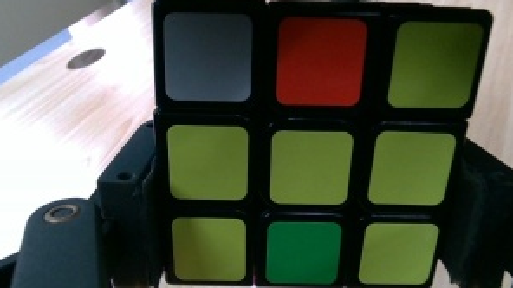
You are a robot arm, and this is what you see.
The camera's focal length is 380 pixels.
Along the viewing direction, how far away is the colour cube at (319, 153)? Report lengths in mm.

Approximately 76 millimetres.

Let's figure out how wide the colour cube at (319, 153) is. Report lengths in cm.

6.2 centimetres

